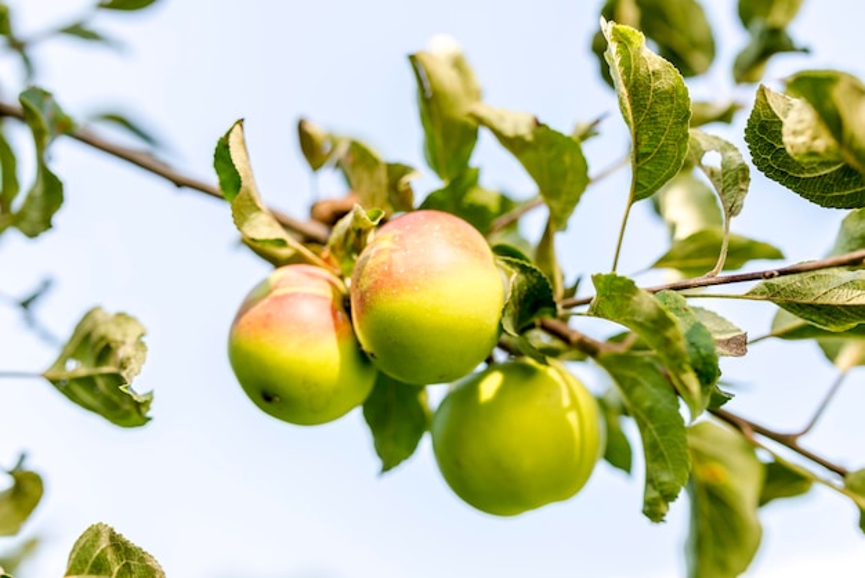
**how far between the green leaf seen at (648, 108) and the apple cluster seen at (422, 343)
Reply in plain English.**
The direct distance between the green leaf seen at (648, 108) and the apple cluster seen at (422, 343) works out to 12 cm.

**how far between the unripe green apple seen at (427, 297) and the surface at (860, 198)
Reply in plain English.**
The direct distance between the unripe green apple seen at (427, 297) and the surface at (860, 198) works out to 17 cm.

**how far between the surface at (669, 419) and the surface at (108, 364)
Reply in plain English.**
The direct distance between the surface at (669, 419) and the surface at (108, 364) works out to 24 cm.

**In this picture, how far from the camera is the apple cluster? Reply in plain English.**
From where the picture was taken, the apple cluster is about 61 cm away.

